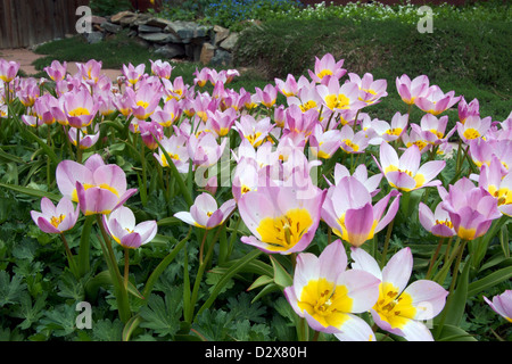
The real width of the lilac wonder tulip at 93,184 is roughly 6.6 cm.
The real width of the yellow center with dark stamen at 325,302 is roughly 4.0 cm.
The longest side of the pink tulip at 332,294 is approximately 8.3 cm.
